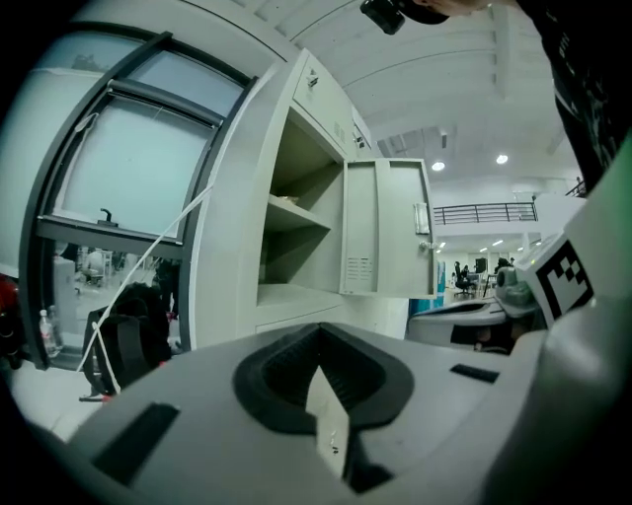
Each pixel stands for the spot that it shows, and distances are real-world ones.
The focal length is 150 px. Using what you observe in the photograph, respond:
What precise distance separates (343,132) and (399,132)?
1.56 meters

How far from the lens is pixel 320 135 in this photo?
34.6 centimetres

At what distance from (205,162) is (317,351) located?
1043 millimetres

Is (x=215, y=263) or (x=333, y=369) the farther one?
(x=215, y=263)

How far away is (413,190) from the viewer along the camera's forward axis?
1.241 feet

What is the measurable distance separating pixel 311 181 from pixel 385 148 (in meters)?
4.23

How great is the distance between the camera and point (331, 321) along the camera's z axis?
0.35 m

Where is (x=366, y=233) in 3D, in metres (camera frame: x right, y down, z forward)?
(0.139, -0.052, 0.400)

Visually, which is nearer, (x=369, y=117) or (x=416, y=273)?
(x=416, y=273)

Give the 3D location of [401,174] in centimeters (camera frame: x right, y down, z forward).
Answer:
(26.2, -24.1, 39.4)

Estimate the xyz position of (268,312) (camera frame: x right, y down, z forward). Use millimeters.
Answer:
(-76, 94, 217)

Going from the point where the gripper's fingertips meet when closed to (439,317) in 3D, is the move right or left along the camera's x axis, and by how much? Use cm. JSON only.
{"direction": "right", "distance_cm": 11.2}

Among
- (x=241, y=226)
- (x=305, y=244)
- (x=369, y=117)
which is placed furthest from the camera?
(x=369, y=117)

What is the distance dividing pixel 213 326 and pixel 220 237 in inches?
7.31

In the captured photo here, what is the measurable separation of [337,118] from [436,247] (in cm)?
52.1

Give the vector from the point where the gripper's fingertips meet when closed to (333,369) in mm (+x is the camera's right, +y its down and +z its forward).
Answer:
(3, 24, -27)

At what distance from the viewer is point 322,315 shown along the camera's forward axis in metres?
0.32

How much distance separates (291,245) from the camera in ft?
1.87

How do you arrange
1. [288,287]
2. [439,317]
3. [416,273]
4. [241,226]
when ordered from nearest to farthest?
[439,317] → [241,226] → [416,273] → [288,287]

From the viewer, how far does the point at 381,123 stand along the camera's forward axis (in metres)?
1.30

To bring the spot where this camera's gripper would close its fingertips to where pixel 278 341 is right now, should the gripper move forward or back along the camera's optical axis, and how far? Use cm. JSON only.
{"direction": "back", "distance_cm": 3.4}

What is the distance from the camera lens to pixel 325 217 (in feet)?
1.59

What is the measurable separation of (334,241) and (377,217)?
0.14 metres

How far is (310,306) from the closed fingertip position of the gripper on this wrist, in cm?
19.4

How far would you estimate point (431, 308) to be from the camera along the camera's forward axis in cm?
151.5

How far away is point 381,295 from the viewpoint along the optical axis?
356 mm

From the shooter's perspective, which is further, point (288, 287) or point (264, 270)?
point (264, 270)
